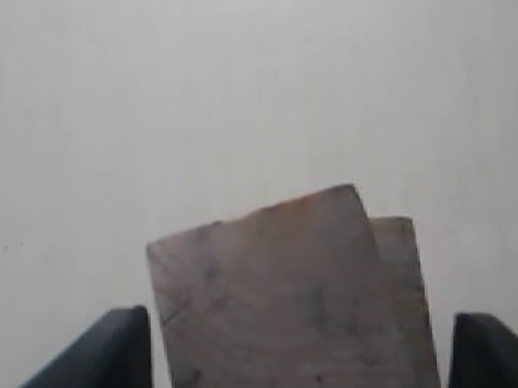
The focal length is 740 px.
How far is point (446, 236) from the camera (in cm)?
36.1
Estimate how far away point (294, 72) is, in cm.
39.9
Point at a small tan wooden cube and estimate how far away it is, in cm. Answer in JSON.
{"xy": [291, 360], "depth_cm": 11.8}
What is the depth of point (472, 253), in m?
0.358
